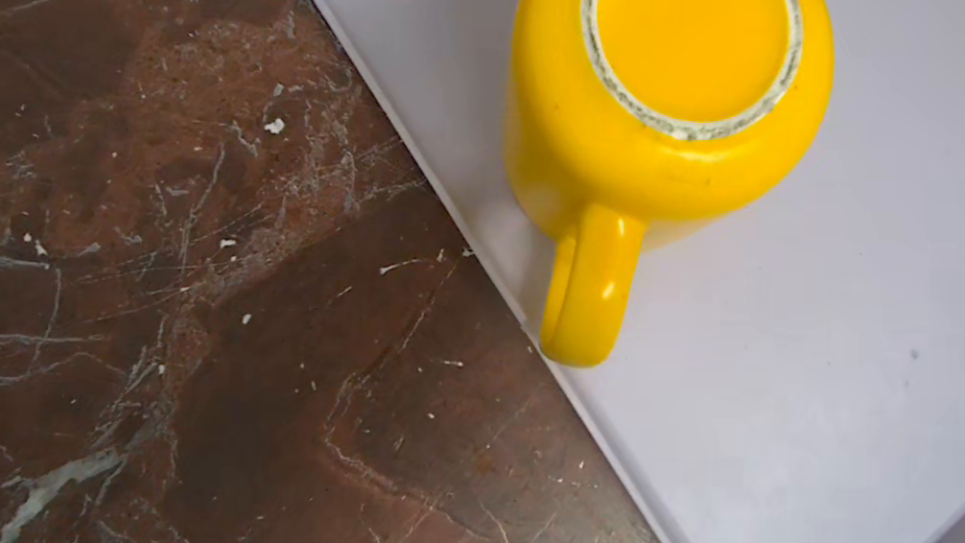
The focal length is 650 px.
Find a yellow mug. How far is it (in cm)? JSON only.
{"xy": [670, 80], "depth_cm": 14.6}
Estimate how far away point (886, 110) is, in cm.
25.9
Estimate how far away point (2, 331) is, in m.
0.215
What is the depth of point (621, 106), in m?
0.144
